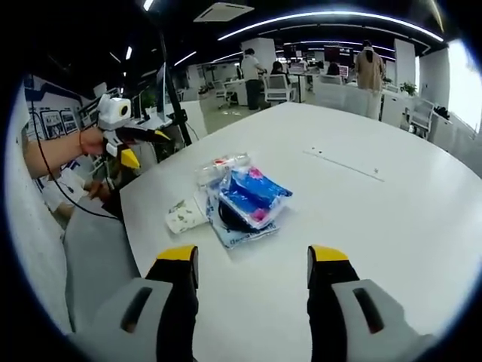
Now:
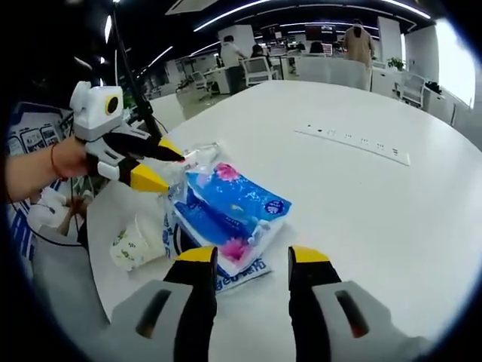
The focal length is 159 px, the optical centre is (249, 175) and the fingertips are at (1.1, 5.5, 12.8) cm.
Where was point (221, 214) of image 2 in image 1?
[254, 195]
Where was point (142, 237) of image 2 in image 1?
[197, 207]
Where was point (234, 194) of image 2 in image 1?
[261, 185]
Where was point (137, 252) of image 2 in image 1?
[191, 216]
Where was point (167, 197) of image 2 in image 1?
[209, 186]
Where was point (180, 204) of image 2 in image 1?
[224, 189]
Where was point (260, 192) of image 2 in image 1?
[276, 187]
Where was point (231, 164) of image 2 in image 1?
[258, 169]
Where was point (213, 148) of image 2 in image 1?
[245, 158]
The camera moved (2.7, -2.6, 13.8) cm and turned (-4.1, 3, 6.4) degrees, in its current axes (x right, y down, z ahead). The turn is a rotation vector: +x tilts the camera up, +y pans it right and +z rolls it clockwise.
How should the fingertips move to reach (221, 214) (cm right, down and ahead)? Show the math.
Same point in image 1: (254, 195)
Lens distortion: small
Corrected for the turn = (254, 195) rotated by (4.1, -3, -6.4) degrees = (247, 183)
Parallax in y = 183 - 214 = -31 px
Pixels from centre = 183 - 175 = 8 px
Depth = (focal length * move down - pixels from centre * move ahead) / parallax = (159 * (-2.6) - 8 * 13.8) / (-31) = (-413.4 - 110.4) / (-31) = -523.8 / (-31) = 16.9 cm
Right of the camera ~ -3.1 cm
Down from the camera ~ 4.3 cm
From the fingertips = (right, down, depth) - fingertips = (-3.1, 4.3, 16.9) - (1.1, 5.5, 12.8) = (-4.2, -1.2, 4.1) cm
If I closed now, would that point be between the fingertips? no
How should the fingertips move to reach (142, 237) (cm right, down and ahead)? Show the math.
Same point in image 1: (197, 207)
Lens distortion: too large to triangulate
Depth ~ 15.6 cm
Right of the camera ~ -13.5 cm
Down from the camera ~ 7.9 cm
From the fingertips = (right, down, depth) - fingertips = (-13.5, 7.9, 15.6) - (1.1, 5.5, 12.8) = (-14.6, 2.4, 2.8) cm
If I closed now, would that point be between the fingertips? no
